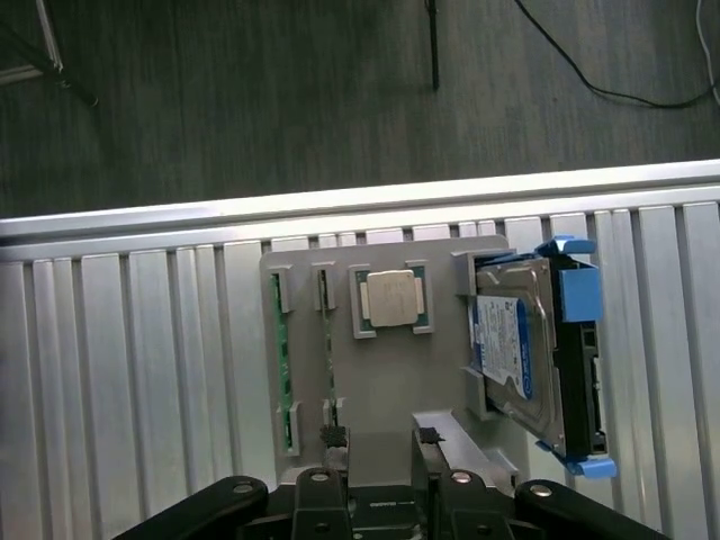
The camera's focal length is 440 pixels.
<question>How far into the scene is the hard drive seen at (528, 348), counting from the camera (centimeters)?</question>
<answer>25.0 cm</answer>
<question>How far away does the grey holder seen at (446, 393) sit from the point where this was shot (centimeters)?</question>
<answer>36.6 cm</answer>
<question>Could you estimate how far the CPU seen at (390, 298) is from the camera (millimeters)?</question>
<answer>353 mm</answer>
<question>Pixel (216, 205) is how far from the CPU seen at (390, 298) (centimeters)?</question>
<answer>16.6 cm</answer>
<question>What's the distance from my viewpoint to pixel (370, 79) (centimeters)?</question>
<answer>123.7 cm</answer>
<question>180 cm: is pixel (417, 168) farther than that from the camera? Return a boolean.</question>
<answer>false</answer>
